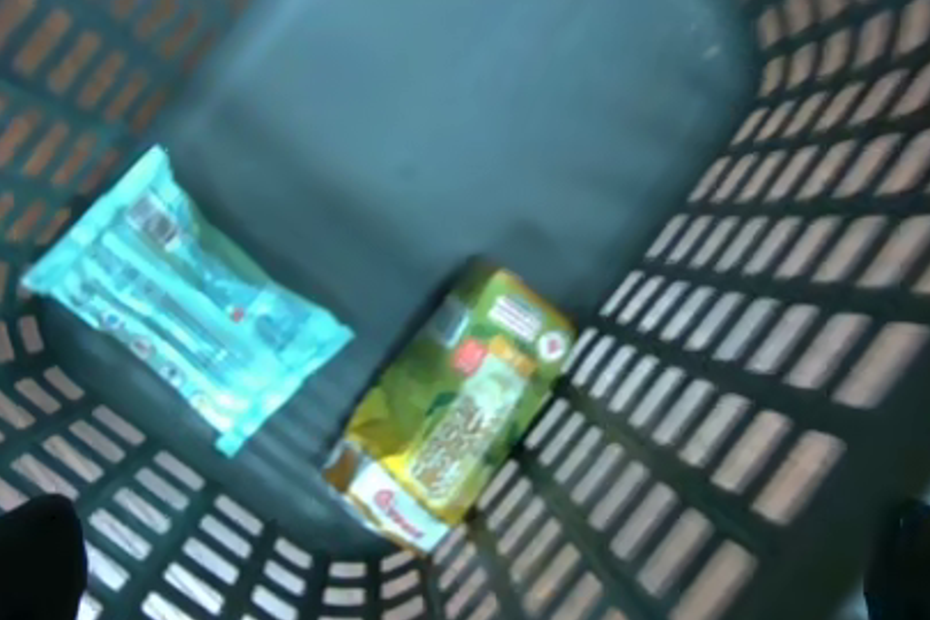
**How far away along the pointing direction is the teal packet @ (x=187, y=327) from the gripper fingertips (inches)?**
Around 9.1 in

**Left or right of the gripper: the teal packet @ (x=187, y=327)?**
Left

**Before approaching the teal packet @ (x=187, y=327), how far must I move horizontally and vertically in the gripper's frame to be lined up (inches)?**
Left 5.1 in, down 4.1 in

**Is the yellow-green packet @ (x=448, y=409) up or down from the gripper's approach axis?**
Down

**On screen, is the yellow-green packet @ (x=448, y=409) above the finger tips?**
Yes

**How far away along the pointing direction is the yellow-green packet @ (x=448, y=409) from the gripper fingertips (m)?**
Around 0.204 m

